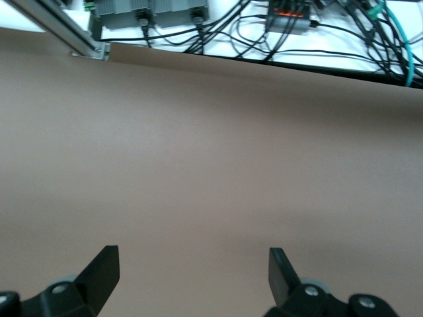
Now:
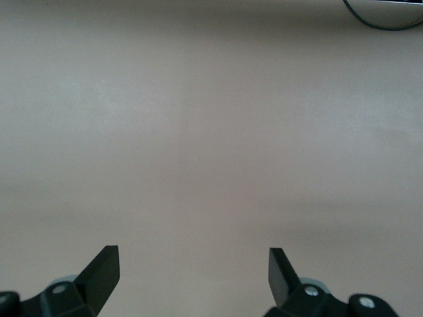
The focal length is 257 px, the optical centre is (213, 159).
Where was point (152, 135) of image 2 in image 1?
[223, 217]
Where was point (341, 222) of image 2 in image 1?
out of view
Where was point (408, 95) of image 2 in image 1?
out of view
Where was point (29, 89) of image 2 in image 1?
[99, 157]
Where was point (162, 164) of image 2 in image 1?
[232, 250]
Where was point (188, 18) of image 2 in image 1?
[273, 99]
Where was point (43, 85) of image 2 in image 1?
[114, 154]
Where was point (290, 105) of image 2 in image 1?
[377, 198]
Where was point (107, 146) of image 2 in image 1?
[173, 225]
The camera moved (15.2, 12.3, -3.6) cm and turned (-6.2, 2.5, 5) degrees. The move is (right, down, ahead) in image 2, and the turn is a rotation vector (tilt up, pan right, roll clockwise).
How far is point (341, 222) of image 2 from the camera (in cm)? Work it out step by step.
Same point in image 1: out of view, so can't triangulate
Estimated depth ≈ 62.5 cm
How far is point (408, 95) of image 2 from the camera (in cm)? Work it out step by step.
Same point in image 1: out of view, so can't triangulate
Estimated depth ≈ 60.0 cm
